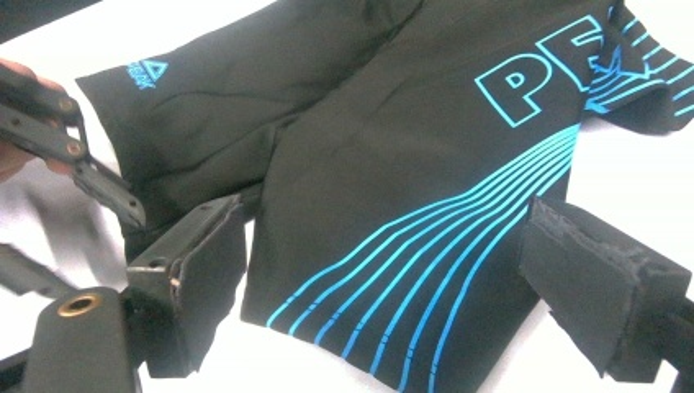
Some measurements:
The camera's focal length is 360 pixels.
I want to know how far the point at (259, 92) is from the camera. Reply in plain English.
The distance from the camera to the point at (259, 92) is 10.2 inches.
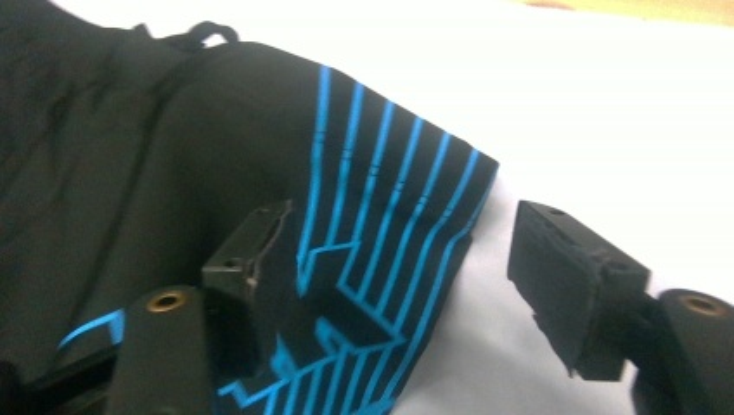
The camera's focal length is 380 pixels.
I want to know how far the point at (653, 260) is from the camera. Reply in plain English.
The distance from the camera to the point at (653, 260) is 4.7 inches.
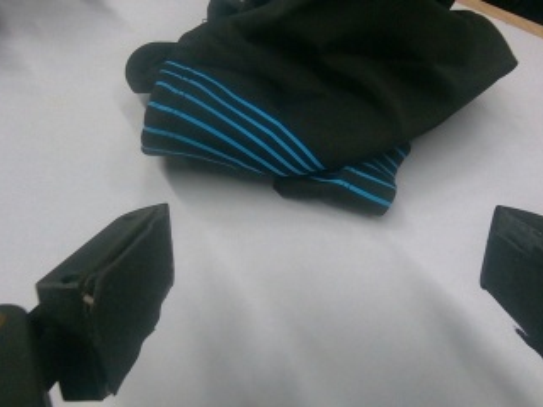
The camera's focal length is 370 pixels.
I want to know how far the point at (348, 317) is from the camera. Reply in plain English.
The distance from the camera to the point at (348, 317) is 5.9 inches.
